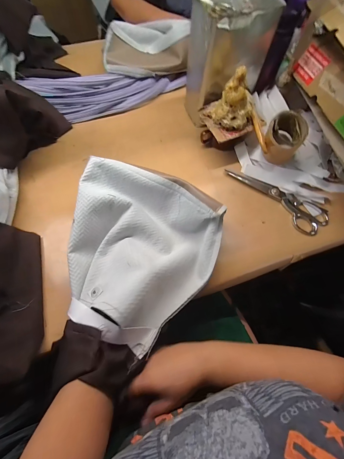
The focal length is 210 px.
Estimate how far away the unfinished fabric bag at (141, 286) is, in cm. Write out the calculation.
Edge pixels: (154, 172), (114, 401)
Actual span ≈ 37.5 cm
Span in the image = √((154 − 114)² + (401 − 172)²) = 232 px
Distance from the camera = focal length × actual span ÷ span in the image = 210 × 37.5 ÷ 232 = 33.9 cm
